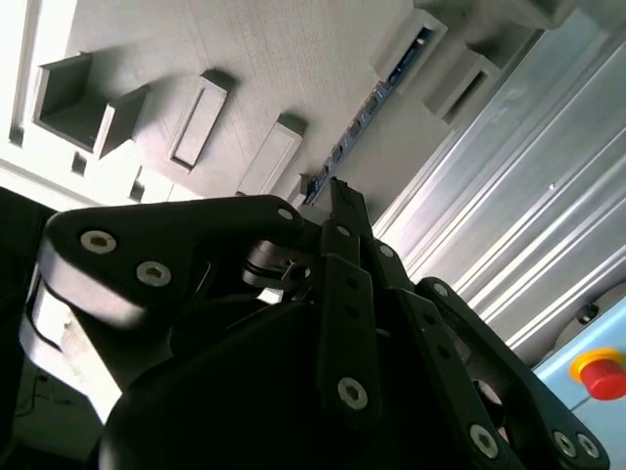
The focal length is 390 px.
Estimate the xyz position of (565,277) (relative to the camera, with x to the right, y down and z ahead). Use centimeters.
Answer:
(18.9, 3.4, 28.5)

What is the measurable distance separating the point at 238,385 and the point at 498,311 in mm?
291

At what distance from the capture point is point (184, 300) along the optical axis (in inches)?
2.96

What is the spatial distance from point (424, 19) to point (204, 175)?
6.00 inches

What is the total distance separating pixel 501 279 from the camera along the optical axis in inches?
11.39

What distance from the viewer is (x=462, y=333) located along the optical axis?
0.112 metres

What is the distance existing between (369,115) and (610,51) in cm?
13.5

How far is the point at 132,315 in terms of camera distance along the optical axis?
7.0cm

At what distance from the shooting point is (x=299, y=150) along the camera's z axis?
9.27 inches

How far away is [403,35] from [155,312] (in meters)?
0.171

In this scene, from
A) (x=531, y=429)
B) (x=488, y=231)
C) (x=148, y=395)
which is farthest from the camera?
(x=488, y=231)

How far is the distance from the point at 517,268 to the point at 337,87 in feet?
0.614

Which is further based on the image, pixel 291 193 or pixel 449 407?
pixel 291 193

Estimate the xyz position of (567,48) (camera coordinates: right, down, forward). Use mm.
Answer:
(137, -98, 206)

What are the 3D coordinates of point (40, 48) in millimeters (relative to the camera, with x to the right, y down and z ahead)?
(-153, -103, 216)

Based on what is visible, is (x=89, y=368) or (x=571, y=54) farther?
(x=571, y=54)

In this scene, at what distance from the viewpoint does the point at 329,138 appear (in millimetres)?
231

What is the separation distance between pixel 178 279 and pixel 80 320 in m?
0.019

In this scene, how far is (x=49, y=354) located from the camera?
0.268 feet

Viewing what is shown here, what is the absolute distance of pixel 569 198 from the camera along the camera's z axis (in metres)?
0.253

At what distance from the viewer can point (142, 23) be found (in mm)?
200

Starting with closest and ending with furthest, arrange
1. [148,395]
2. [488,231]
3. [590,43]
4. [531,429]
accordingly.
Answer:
[148,395] → [531,429] → [590,43] → [488,231]
